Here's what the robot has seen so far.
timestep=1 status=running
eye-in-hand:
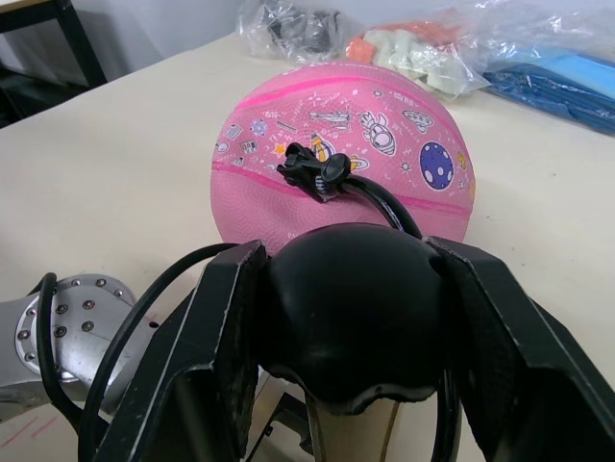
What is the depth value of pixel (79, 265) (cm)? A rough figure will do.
I'd say 36 centimetres.
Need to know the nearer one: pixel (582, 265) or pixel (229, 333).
Pixel (229, 333) is nearer.
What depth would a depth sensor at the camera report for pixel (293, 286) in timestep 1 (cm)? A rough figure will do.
Maybe 8 centimetres.
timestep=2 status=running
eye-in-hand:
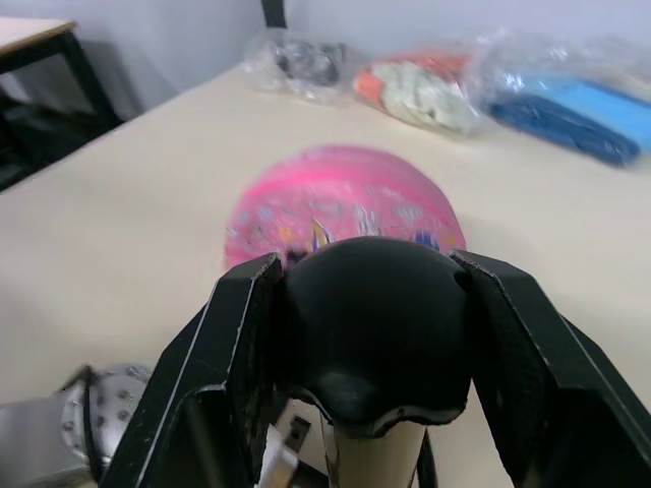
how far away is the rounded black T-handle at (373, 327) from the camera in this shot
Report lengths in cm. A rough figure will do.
Approximately 7 centimetres.
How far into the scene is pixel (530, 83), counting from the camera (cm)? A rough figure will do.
Roughly 52 centimetres from the viewpoint.
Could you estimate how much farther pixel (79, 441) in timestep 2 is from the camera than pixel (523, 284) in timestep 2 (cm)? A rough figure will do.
The gap is 16 centimetres.
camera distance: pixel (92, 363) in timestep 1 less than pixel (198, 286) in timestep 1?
No.
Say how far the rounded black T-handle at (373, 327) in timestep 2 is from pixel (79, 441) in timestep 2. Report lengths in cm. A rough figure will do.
Approximately 24 centimetres.
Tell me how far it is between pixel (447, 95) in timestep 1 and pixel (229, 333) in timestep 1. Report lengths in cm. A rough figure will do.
Somewhere around 53 centimetres.
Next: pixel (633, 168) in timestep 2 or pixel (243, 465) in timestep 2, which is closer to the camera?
Pretty sure it's pixel (243, 465) in timestep 2.
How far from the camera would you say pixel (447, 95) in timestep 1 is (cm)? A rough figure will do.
Close to 51 centimetres.
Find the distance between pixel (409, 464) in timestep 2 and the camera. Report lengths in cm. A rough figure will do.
That's 10 centimetres.
